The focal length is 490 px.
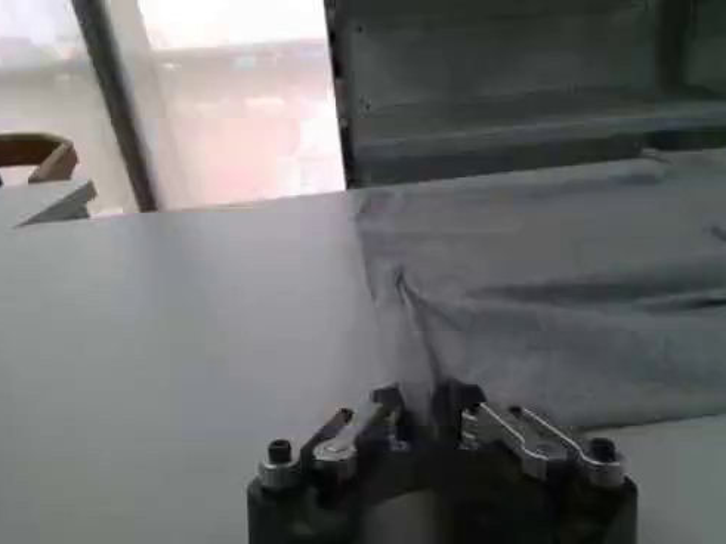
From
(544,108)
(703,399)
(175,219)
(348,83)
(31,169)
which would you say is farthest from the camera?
(31,169)

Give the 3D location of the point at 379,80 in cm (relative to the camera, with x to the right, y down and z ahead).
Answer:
(4.6, -51.7, 131.3)

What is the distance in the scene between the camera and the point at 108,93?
1514 millimetres

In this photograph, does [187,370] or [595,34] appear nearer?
[187,370]

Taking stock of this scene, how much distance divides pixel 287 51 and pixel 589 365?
1.456 metres

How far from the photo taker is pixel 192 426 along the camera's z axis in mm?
243

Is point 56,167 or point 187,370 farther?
point 56,167

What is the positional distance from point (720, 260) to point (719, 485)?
190 mm

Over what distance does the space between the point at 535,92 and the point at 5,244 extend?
1295 millimetres

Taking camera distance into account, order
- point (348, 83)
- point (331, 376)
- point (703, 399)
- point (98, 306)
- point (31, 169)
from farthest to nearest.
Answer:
point (31, 169) → point (348, 83) → point (98, 306) → point (331, 376) → point (703, 399)

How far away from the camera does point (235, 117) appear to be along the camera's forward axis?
5.100 ft

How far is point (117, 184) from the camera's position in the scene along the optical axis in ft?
5.446

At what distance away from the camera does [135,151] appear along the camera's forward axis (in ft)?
5.244

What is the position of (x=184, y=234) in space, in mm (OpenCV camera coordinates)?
(-166, -35, 465)

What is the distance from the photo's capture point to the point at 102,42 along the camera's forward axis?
1.460 metres

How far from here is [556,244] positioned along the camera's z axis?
1.114 ft

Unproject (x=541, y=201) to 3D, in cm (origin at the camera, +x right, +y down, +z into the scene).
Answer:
(16.1, -6.3, 42.8)

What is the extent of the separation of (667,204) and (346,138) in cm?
62.8

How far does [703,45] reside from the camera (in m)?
1.201

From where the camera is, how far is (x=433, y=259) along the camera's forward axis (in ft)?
1.186

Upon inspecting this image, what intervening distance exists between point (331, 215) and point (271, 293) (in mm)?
144

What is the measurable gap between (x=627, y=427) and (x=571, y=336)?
51 millimetres

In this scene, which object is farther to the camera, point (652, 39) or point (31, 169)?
point (31, 169)
